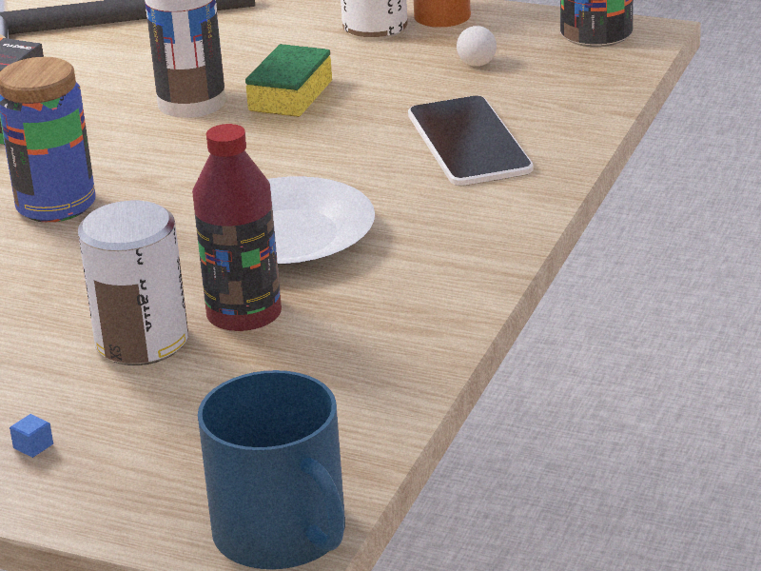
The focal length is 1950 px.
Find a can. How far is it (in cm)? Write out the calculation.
Location: (133, 282)
Edges: (122, 201), (146, 364)
Apparent size = √((146 - 122)² + (364 - 201)²) = 165 px
Actual size ≈ 12.7 cm
Distance from the camera = focal length · actual size / apparent size = 1950 · 12.7 / 165 = 150.1 cm
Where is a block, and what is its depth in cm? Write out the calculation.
Location: (31, 435)
Edges: (13, 447), (50, 423)
Apparent size = √((50 - 13)² + (447 - 423)²) = 44 px
Actual size ≈ 3.3 cm
Distance from the camera = focal length · actual size / apparent size = 1950 · 3.3 / 44 = 146.2 cm
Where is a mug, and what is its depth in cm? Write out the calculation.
Location: (273, 483)
Edges: (204, 475), (341, 464)
Apparent size = √((341 - 204)² + (475 - 464)²) = 137 px
Actual size ≈ 9.0 cm
Distance from the camera = focal length · actual size / apparent size = 1950 · 9.0 / 137 = 128.1 cm
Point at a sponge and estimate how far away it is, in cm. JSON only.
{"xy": [288, 80], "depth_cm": 186.3}
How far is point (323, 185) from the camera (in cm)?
171.7
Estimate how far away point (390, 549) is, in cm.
260.2
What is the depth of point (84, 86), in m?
1.958
